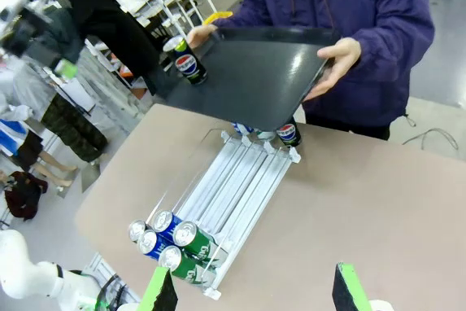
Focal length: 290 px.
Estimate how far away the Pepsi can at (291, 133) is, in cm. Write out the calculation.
True span ≈ 4.6 cm
Edge pixels: (282, 140), (298, 129)
Span in the image = √((298 - 282)² + (140 - 129)²) = 19 px
Distance = focal length × true span / span in the image = 290 × 4.6 / 19 = 70.2 cm
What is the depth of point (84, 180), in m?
2.683
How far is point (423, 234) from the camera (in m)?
0.496
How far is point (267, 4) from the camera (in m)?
0.643
